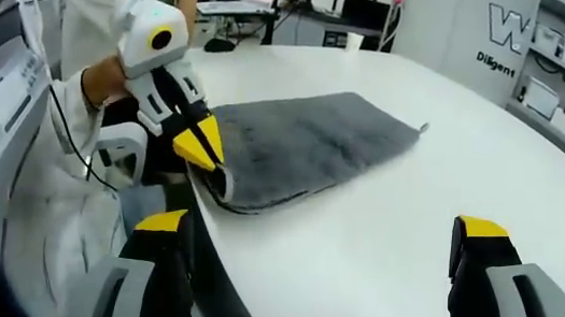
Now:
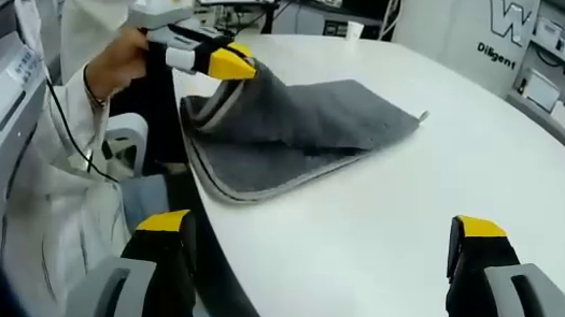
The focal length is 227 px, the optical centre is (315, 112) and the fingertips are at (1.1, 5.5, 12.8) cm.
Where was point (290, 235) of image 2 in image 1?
[290, 248]
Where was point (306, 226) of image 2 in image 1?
[306, 239]
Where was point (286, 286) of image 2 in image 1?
[286, 298]
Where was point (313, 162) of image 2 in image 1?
[314, 175]
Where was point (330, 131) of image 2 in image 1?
[330, 144]
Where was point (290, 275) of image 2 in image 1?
[289, 287]
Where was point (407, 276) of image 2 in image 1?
[408, 285]
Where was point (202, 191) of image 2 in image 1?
[201, 203]
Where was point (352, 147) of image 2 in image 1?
[353, 159]
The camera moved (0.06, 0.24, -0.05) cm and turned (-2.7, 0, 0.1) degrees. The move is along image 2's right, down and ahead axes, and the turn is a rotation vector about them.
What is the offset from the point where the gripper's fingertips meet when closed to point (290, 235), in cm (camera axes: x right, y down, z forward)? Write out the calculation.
Same point in image 1: (290, 248)
Lens distortion: too large to triangulate
Depth by eye ~ 17.8 cm
Right of the camera ~ -2.2 cm
Down from the camera ~ 10.9 cm
From the fingertips = (right, down, depth) - fingertips = (-2.2, 10.9, 17.8) - (1.1, 5.5, 12.8) = (-3.3, 5.4, 5.0) cm
Between the fingers? no
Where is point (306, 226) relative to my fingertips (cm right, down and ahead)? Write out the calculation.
Same point in image 1: (306, 239)
Lens distortion: too large to triangulate
Depth by eye ~ 19.0 cm
Right of the camera ~ -0.8 cm
Down from the camera ~ 10.4 cm
From the fingertips = (right, down, depth) - fingertips = (-0.8, 10.4, 19.0) - (1.1, 5.5, 12.8) = (-1.9, 4.9, 6.2) cm
Between the fingers? no
